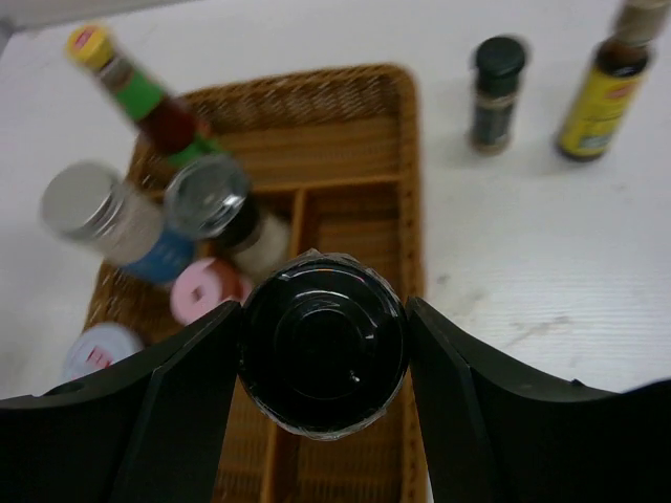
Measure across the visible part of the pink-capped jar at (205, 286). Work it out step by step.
True size ~ 5.0 cm
Edge pixels: (170, 302), (238, 272)
Apparent size = sqrt((238 - 170)**2 + (302 - 272)**2) = 74 px
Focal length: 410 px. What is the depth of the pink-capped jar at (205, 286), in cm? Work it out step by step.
Depth = focal length * true size / apparent size = 410 * 5.0 / 74 = 27.7 cm
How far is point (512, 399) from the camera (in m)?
0.06
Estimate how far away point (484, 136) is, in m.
0.37
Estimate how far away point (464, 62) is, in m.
0.44
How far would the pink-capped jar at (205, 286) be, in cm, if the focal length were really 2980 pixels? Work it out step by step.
Depth = focal length * true size / apparent size = 2980 * 5.0 / 74 = 201.4 cm
